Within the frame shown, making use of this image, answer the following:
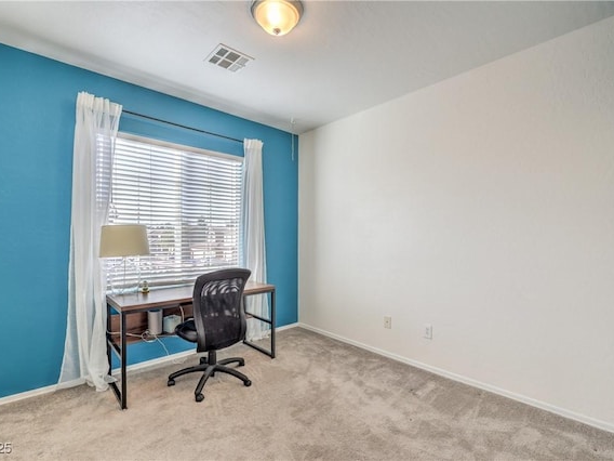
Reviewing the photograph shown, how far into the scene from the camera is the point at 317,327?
4.03m

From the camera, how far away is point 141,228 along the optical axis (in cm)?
245

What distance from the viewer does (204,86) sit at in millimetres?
2889

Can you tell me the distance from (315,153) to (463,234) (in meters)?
2.10

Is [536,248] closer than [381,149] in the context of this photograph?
Yes

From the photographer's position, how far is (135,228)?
95.0 inches

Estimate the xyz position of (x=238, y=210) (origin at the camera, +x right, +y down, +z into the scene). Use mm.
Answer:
(-811, -235, 3623)

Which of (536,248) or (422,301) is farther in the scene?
(422,301)

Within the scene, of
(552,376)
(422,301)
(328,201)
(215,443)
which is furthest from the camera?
(328,201)

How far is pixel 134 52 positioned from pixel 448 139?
2684mm

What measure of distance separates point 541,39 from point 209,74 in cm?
254

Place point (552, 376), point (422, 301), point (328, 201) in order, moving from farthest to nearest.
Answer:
point (328, 201), point (422, 301), point (552, 376)

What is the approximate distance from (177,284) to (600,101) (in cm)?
362

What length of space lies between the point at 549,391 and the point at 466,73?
2.53 meters

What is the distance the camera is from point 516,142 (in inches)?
96.0

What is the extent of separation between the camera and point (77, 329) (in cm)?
239

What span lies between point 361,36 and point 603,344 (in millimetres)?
2595

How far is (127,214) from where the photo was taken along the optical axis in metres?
2.76

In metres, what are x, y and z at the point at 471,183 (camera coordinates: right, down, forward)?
(1.39, -0.40, 2.68)

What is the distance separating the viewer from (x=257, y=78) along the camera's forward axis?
9.05ft

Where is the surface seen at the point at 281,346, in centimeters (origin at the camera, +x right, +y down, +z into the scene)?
(-29, 129, 345)

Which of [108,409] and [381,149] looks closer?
[108,409]

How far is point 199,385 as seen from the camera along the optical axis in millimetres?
2364
